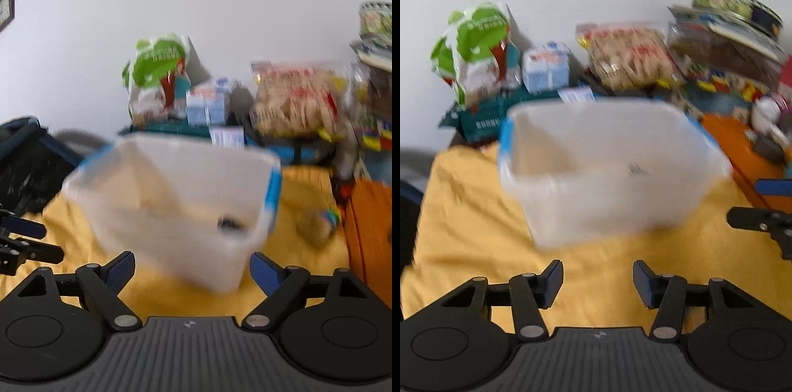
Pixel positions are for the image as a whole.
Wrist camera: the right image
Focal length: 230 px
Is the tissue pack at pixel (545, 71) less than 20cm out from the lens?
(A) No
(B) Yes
A
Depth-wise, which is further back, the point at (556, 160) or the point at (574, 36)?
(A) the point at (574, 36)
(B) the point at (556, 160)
A
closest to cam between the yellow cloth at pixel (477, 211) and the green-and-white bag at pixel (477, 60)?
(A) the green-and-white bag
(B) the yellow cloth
B
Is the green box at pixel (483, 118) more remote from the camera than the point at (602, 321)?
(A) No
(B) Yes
B
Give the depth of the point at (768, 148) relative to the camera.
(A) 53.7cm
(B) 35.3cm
B
